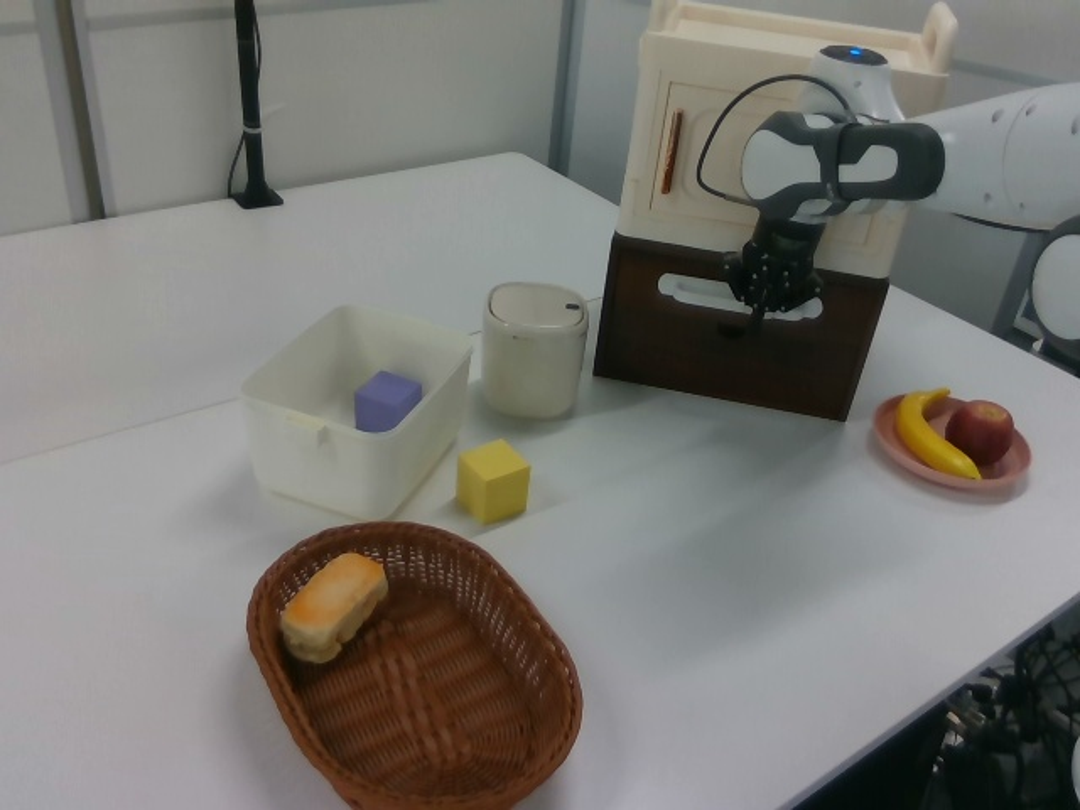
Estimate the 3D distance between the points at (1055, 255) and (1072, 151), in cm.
9.9
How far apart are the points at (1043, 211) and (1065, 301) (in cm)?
13.5
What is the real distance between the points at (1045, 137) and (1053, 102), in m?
0.031
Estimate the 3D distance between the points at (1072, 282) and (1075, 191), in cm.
11.0
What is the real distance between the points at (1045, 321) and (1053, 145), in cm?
13.8
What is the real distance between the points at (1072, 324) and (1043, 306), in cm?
2.8
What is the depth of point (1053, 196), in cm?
74.2
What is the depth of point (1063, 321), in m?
0.664
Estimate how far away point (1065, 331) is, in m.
0.667
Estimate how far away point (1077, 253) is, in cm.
65.1
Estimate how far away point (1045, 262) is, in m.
0.681
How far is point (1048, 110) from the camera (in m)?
0.744
